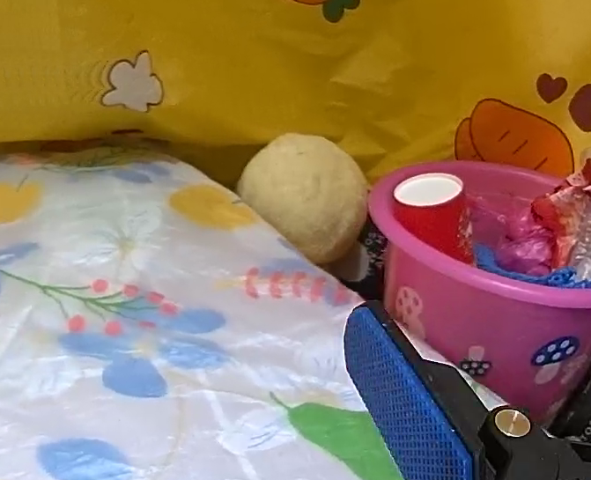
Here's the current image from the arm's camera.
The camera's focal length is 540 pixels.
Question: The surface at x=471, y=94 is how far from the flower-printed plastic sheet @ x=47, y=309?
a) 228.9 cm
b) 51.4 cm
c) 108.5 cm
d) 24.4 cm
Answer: b

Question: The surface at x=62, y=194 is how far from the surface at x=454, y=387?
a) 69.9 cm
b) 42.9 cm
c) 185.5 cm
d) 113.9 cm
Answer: b

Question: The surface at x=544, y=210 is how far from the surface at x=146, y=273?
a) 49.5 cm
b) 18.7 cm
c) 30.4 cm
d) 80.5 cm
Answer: c

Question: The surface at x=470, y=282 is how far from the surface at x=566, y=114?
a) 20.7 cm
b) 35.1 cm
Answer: b

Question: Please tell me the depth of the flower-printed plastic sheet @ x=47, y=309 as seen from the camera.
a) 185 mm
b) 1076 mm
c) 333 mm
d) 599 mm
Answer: c

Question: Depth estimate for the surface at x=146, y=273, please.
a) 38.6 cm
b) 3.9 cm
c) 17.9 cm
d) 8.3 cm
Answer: a

